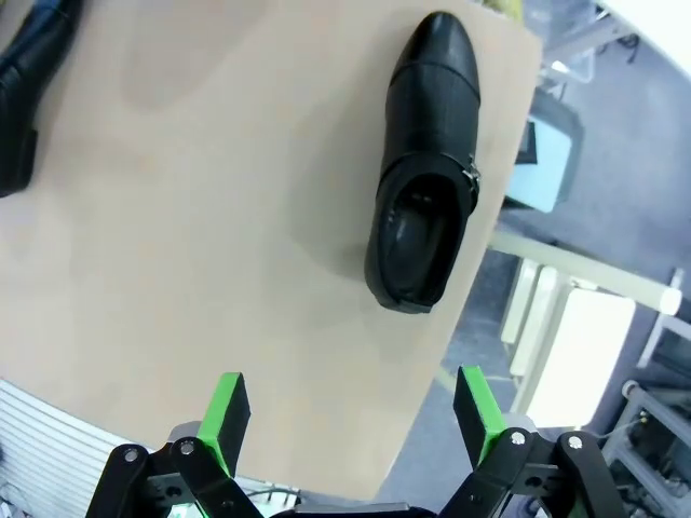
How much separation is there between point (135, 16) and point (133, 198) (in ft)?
0.632

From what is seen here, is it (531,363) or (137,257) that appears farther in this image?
(531,363)

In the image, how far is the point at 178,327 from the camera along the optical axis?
15.08 inches

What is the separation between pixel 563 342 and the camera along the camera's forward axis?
2.158 ft

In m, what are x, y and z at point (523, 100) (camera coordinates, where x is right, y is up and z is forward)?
(0.177, 0.169, 0.347)

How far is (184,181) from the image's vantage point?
13.70 inches

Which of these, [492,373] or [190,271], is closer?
[190,271]

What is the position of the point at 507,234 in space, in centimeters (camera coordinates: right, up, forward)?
(35.2, 7.2, 81.6)

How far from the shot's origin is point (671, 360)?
1.448 metres

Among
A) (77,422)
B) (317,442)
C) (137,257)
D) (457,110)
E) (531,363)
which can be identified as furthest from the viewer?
(531,363)

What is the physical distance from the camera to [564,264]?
66.8 centimetres

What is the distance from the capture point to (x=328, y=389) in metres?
0.410

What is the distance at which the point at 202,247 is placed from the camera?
36.5cm

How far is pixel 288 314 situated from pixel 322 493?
253 mm

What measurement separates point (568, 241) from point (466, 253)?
1.172 m

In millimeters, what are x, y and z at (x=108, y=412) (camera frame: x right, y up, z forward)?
(-300, -182, 405)

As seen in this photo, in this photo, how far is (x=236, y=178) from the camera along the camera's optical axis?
351 mm

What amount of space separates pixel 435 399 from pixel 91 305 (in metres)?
1.331

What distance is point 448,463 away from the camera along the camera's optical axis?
1.538 m

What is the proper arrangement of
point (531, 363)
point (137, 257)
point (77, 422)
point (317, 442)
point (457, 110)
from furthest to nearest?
1. point (531, 363)
2. point (77, 422)
3. point (317, 442)
4. point (137, 257)
5. point (457, 110)

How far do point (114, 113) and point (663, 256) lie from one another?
1953 mm

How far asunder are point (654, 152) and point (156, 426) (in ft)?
6.147

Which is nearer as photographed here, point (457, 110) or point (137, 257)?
point (457, 110)
